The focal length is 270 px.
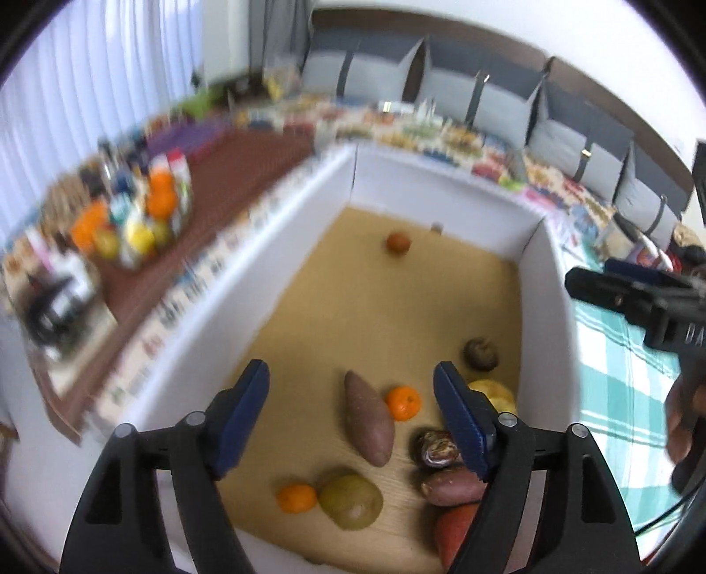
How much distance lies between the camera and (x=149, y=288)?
1.277 ft

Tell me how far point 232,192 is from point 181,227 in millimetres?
158

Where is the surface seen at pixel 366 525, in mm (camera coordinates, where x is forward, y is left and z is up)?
(147, -13, -173)

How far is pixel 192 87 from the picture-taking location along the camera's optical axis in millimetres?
1894

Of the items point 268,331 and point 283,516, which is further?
point 268,331

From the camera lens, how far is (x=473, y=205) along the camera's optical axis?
34.1 centimetres

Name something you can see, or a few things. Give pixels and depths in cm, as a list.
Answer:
- white-walled box [547, 309]: 24.2 cm
- lone orange-brown fruit [398, 243]: 34.0 cm
- greenish-brown pear-like fruit [351, 501]: 15.5 cm
- sweet potato [369, 420]: 20.2 cm
- small mandarin [403, 402]: 22.0 cm

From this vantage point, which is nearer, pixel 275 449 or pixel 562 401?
pixel 562 401

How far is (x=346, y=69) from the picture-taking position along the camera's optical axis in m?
0.967

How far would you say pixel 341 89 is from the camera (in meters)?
1.036

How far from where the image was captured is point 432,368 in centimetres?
26.5

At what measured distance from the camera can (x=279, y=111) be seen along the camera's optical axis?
0.941 metres

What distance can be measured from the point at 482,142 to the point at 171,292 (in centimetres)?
116.9

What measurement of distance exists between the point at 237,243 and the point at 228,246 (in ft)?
0.047

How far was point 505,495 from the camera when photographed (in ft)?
0.141

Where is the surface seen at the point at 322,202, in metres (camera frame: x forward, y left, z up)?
(0.319, 0.033, 0.110)

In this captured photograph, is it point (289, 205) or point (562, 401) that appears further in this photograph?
point (289, 205)

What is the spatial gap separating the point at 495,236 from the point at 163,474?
49.0cm
